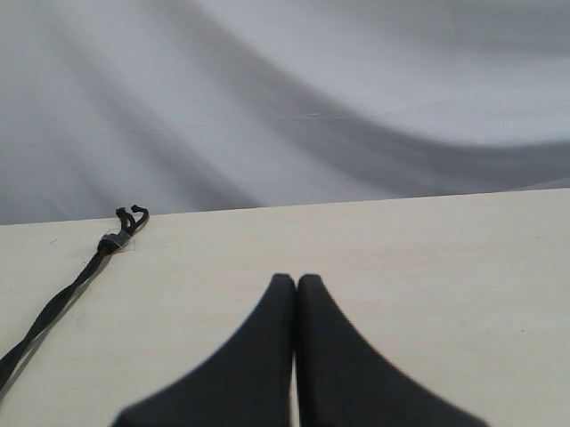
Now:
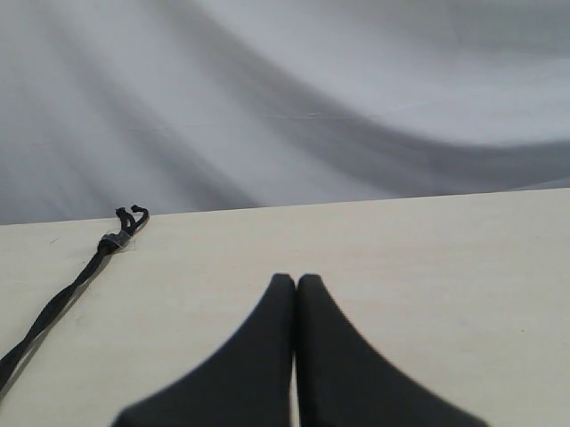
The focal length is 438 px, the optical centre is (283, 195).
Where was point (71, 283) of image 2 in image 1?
[71, 283]
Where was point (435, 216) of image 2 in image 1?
[436, 216]
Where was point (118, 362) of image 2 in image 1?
[118, 362]
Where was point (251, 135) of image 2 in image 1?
[251, 135]
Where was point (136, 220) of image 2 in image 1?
[136, 220]
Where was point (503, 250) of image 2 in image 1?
[504, 250]
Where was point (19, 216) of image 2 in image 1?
[19, 217]
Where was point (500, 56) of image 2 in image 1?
[501, 56]
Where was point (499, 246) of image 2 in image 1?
[500, 246]
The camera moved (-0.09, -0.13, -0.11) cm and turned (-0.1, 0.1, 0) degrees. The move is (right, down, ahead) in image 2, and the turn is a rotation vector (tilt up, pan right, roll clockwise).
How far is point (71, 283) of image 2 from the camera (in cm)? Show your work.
Same point in image 1: (71, 283)
Lens distortion: small
With the camera's turn undone = (71, 283) rotated by (0.1, -0.1, 0) degrees = (70, 282)
Parallax in x = 70 - 71 = -1 px, too small to triangulate
Estimated depth ≈ 56.0 cm
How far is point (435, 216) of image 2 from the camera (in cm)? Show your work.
Same point in image 1: (436, 216)
Lens distortion: small
With the camera's turn undone = (436, 216) rotated by (0.1, -0.1, 0) degrees = (435, 215)
Parallax in y = 215 - 216 = -1 px, too small to triangulate
Estimated depth ≈ 63.2 cm
